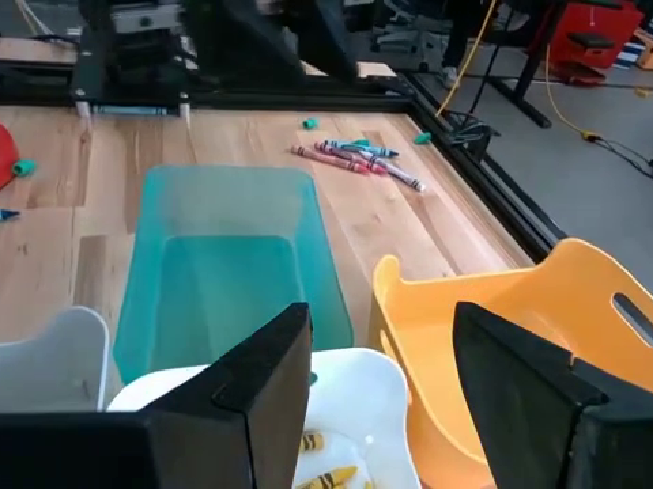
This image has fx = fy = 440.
The surface at (563, 387) has a depth from the camera of 63 mm.
Weighing the surface at (640, 64) against the surface at (249, 141) for camera distance, the nearer is the surface at (249, 141).
Measured in 3D, the distance from the surface at (640, 64) to the surface at (169, 170) is 5069 mm.
The straight-line distance between the surface at (294, 256) and the surface at (563, 387) is 331 mm.
The distance from the camera to the surface at (26, 382) is 245 mm.
The vector from the surface at (52, 64) to the surface at (249, 141) has a length of 253 mm.
The surface at (169, 170) and the surface at (52, 64) differ in depth, and the closer of them is the surface at (169, 170).
